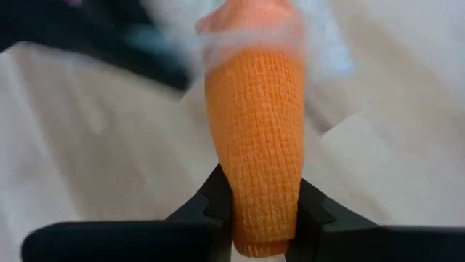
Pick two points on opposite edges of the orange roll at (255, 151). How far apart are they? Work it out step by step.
Actual size ≈ 3.1 cm
Endpoints: (216, 151), (303, 151)
Apparent size = 303 - 216 = 87 px
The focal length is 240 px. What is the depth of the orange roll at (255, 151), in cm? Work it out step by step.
Depth = focal length * actual size / apparent size = 240 * 3.1 / 87 = 8.6 cm
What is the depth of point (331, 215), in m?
0.062
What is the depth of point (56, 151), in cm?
17.8
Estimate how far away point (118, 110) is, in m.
0.180
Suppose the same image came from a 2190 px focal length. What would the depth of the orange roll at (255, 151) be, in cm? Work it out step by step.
Depth = focal length * actual size / apparent size = 2190 * 3.1 / 87 = 78.0 cm
